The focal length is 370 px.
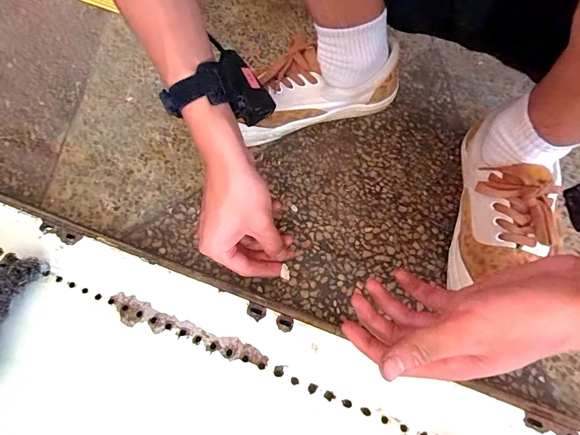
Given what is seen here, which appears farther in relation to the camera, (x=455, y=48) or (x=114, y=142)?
(x=455, y=48)

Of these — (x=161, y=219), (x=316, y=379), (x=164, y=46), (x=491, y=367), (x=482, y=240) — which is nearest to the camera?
(x=491, y=367)

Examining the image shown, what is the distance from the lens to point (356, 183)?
454 mm

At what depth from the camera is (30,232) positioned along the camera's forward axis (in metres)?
0.387

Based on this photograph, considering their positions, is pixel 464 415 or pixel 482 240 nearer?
pixel 464 415

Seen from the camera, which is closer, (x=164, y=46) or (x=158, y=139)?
(x=164, y=46)

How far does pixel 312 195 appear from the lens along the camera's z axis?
17.41 inches

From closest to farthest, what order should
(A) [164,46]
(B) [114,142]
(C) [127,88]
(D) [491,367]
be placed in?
(D) [491,367] → (A) [164,46] → (B) [114,142] → (C) [127,88]

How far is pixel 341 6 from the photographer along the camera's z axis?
0.353 metres

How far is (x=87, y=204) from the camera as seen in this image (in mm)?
436

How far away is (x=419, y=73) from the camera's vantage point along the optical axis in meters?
0.544

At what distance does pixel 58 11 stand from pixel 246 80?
493mm

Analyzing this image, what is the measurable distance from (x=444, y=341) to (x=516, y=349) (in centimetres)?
3.7

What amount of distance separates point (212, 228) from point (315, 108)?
220 mm

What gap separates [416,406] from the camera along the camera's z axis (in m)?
0.311

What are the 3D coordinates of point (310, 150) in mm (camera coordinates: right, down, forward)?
(27, -87, 478)

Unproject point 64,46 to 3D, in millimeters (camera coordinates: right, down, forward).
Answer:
(-362, -274, 575)

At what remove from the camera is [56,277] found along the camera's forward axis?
14.27 inches

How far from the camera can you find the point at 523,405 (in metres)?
0.318

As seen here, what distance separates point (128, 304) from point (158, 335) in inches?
1.78

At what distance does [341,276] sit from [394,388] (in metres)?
0.119

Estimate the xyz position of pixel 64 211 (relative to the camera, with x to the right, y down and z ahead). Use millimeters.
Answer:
(-272, -8, 433)

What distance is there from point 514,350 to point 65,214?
45.9cm
